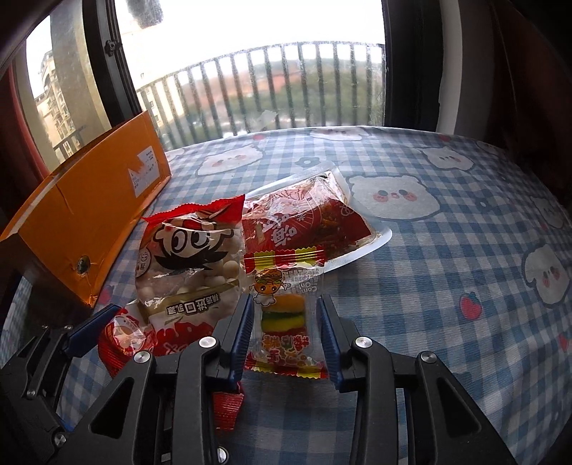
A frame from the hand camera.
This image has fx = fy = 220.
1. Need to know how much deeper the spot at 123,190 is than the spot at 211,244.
7.0 cm.
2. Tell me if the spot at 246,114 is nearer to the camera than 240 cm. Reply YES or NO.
YES.
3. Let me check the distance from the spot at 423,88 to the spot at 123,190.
60.4 cm.
